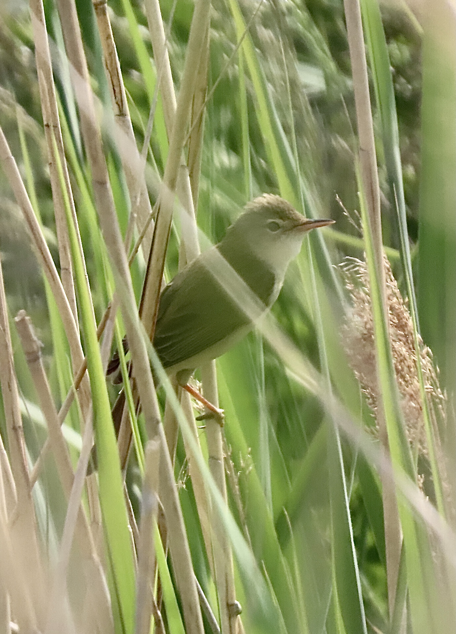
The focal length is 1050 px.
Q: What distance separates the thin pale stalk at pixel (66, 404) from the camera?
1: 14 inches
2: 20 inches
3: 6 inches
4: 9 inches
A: 1: 14 inches
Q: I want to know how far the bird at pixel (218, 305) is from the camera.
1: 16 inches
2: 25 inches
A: 1: 16 inches
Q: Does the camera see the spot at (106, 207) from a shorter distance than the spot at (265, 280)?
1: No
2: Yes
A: 2: Yes
